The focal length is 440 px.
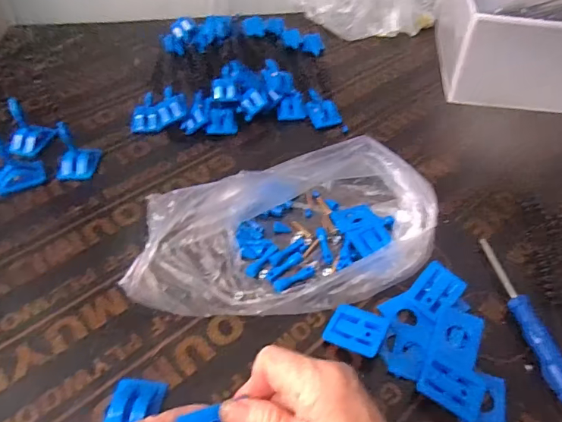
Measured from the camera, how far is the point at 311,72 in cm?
62.8

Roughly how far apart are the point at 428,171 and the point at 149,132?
1.088 feet

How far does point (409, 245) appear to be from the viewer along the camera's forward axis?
0.386 meters

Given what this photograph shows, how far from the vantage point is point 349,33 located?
0.681 m

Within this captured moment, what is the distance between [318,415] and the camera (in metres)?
0.245

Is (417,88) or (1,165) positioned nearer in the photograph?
(1,165)

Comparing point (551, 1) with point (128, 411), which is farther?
point (551, 1)

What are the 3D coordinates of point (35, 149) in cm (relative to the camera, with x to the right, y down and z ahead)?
(-26.8, -6.9, 50.9)

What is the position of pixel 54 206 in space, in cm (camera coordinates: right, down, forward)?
(-22.6, -0.5, 46.9)

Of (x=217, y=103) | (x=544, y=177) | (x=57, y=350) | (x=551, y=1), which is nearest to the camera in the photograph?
(x=57, y=350)

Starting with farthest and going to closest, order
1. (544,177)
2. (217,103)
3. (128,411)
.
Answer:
1. (217,103)
2. (544,177)
3. (128,411)

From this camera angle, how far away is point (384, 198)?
1.509 ft

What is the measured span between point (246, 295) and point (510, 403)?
0.221 m

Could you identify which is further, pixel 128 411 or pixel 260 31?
pixel 260 31

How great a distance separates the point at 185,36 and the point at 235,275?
40.4 centimetres

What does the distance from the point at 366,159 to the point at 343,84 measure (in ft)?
0.818

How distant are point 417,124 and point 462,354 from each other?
1.023 ft

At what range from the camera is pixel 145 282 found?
36.2 centimetres

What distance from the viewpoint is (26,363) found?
35.8 cm

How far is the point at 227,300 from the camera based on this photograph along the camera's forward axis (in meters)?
0.384

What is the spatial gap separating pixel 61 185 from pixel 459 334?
41.3 centimetres

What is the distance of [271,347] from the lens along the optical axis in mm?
284

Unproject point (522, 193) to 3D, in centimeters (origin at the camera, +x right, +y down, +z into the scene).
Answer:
(25.9, -1.8, 45.6)
